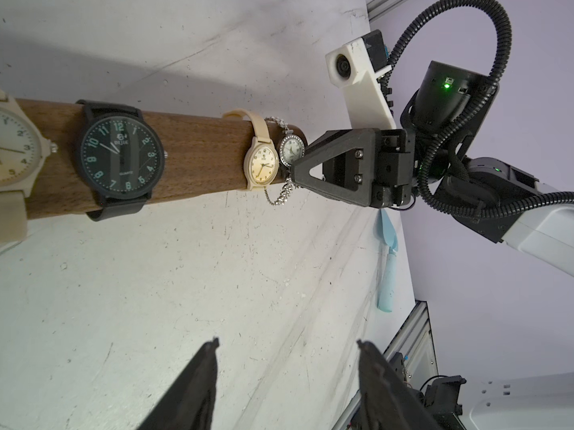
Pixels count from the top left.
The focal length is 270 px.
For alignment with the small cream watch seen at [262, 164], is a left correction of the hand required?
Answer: Yes
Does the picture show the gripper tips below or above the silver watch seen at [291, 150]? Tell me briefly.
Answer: In the picture, the gripper tips are below the silver watch seen at [291, 150].
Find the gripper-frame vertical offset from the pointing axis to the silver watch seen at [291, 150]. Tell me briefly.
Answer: Go 2.2 cm up.
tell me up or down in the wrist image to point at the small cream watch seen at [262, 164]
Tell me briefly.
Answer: Needs to go up.
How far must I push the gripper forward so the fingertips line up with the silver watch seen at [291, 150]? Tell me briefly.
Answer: Roughly 16.7 cm ahead of the tips.
